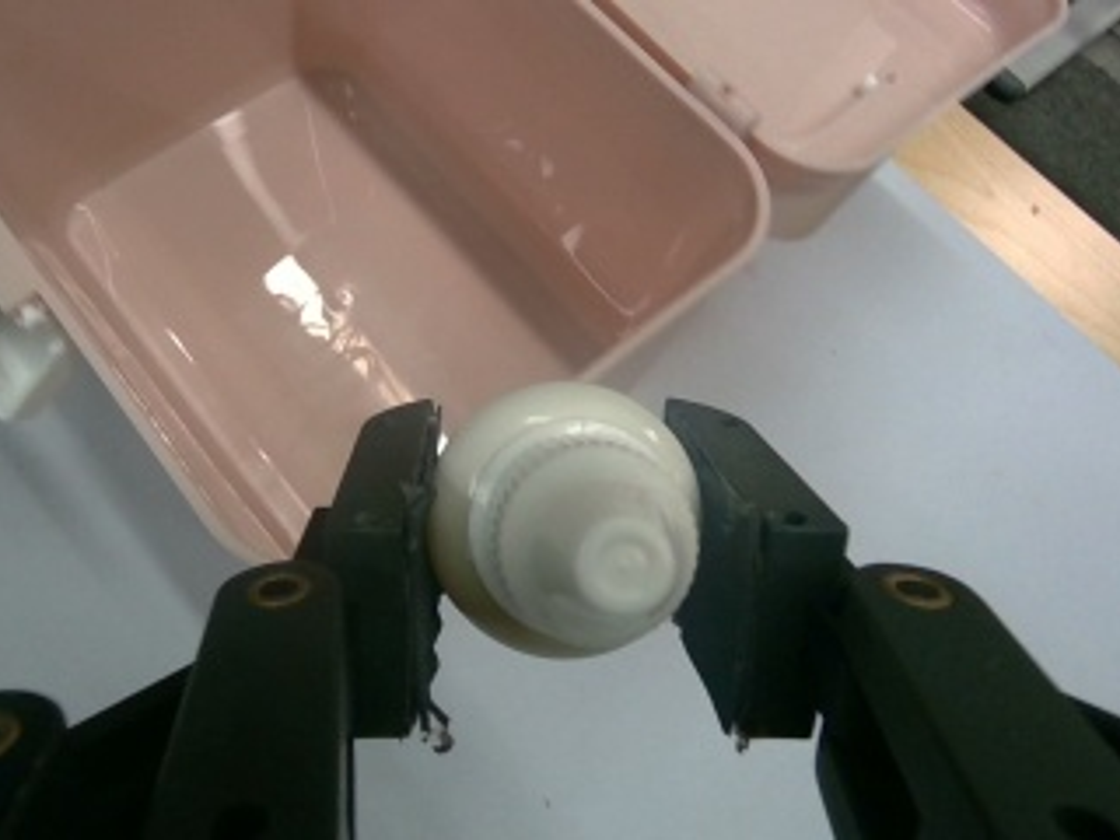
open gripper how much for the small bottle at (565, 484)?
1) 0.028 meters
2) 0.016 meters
1
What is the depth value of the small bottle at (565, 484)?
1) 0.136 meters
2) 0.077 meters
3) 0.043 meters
2
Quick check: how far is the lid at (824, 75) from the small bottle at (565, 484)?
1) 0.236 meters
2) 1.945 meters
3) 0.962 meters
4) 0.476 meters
1
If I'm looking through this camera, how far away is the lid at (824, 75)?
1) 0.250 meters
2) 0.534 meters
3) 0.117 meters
1
